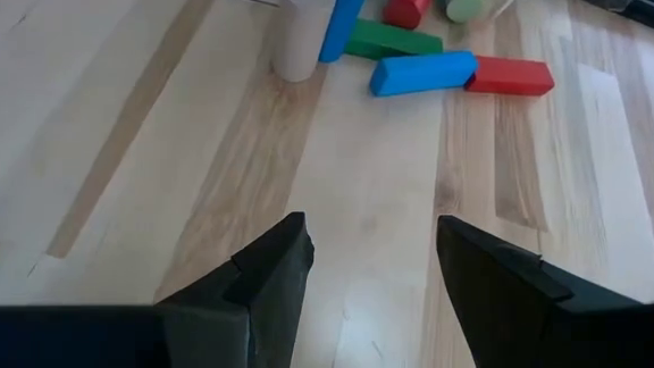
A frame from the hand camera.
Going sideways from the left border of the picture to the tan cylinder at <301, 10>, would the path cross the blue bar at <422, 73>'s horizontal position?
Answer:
no
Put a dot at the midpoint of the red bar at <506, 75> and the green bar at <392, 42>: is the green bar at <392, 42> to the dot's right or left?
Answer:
left
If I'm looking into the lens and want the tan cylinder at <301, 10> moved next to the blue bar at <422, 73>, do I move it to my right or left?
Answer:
left
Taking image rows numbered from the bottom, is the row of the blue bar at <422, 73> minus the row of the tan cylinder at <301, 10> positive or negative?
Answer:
negative
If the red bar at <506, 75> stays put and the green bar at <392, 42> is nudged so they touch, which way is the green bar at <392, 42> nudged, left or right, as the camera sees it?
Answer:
right
